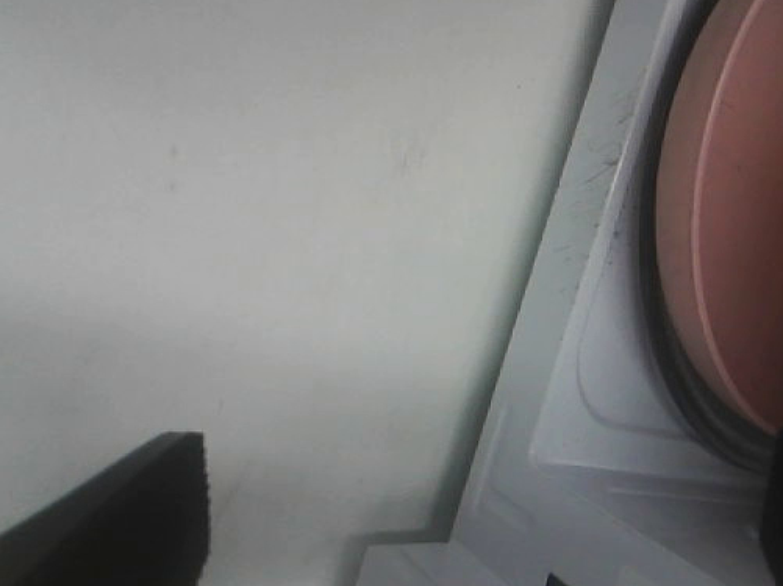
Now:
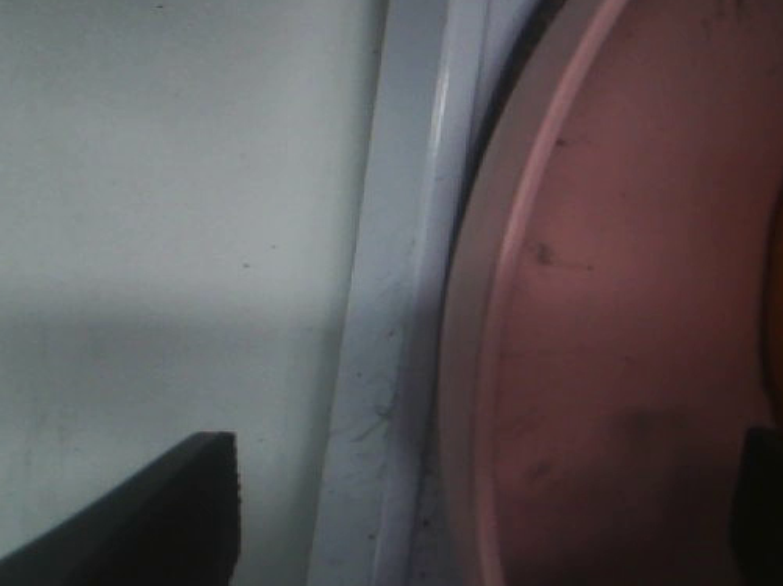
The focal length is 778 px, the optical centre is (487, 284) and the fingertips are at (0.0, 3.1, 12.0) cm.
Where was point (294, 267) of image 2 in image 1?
[542, 96]
